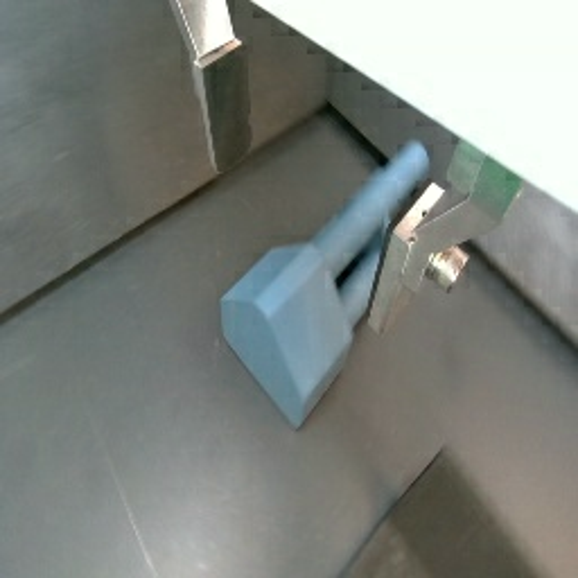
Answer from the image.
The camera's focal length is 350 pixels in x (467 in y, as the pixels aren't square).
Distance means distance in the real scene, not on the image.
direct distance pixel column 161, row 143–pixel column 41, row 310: 11.5 cm
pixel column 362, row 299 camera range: 21.2 cm
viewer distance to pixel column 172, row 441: 19.5 cm
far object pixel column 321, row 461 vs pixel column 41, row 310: pixel column 41, row 310
